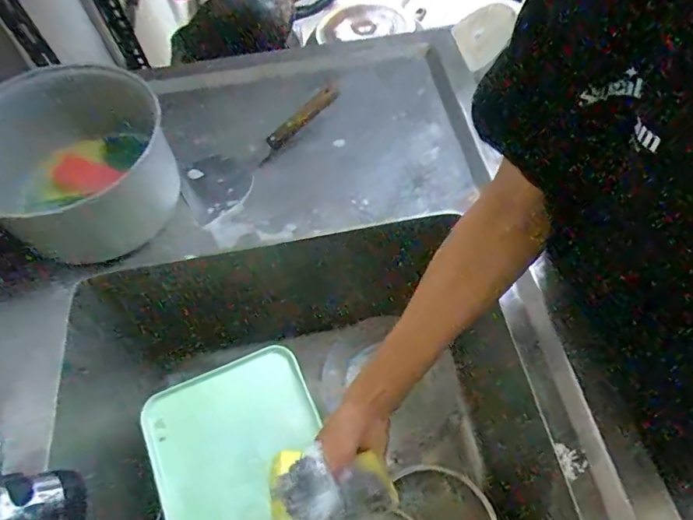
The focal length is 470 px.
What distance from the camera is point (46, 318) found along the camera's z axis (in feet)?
1.90

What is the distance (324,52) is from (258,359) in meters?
0.51

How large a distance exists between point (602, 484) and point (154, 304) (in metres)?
0.56

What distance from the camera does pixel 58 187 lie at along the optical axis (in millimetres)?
622

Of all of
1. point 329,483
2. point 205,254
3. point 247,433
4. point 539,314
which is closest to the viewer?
point 329,483

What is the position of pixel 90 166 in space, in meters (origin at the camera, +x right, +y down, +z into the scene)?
(-0.339, -0.123, 0.627)

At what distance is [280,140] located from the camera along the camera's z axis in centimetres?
65.5

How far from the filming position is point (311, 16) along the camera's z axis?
114.0 centimetres

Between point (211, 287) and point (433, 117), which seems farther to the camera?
point (433, 117)

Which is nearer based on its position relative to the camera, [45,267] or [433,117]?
[45,267]

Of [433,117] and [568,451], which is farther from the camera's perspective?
[433,117]

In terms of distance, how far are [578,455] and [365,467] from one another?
20.4cm

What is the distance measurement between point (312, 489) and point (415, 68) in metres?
0.61

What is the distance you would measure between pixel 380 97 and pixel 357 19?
445 millimetres

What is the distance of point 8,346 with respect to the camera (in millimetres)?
571

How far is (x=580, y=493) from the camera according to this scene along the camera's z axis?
1.452 ft

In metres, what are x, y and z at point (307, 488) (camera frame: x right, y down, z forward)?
(-0.033, 0.197, 0.409)

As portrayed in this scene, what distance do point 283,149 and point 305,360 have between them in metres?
0.36

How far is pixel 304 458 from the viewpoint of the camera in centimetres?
42.6

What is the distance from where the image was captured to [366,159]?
666 millimetres

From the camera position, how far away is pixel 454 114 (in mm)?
720

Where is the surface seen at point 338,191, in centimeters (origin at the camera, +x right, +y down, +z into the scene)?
(-1.1, -9.2, 64.1)

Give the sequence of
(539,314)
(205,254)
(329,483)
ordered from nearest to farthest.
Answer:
(329,483), (539,314), (205,254)
